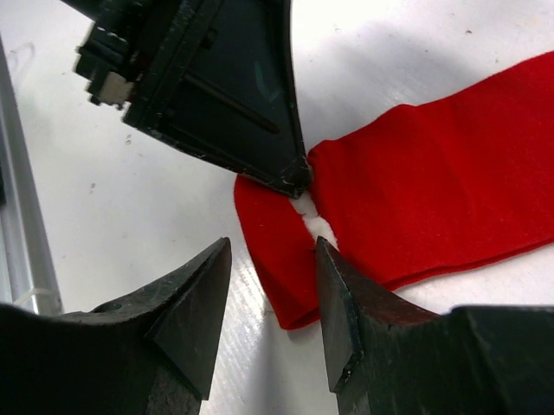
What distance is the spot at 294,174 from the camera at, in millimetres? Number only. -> 158
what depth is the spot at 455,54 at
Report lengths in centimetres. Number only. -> 17.0
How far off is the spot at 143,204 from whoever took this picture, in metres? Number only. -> 0.213
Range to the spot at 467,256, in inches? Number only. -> 5.3
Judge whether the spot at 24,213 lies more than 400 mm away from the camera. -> No.
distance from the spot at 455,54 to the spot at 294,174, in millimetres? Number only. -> 103
